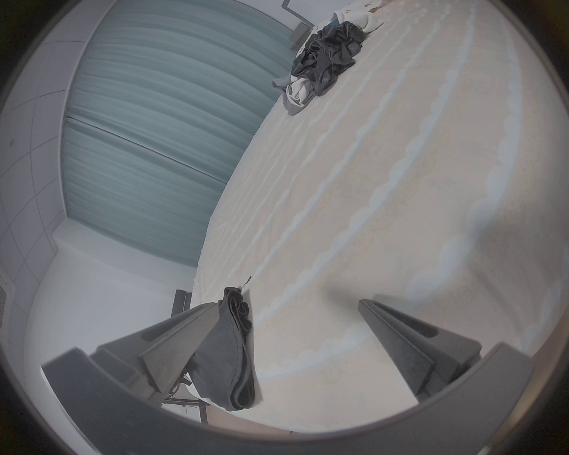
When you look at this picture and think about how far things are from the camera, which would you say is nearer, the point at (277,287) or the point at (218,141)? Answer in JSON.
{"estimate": "point at (277,287)"}
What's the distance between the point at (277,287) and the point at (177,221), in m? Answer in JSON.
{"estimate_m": 2.1}
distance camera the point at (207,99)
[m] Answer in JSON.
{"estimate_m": 1.1}
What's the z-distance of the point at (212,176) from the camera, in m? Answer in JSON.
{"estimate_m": 1.5}
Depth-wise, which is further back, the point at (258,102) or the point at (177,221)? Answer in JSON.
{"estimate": "point at (177,221)"}
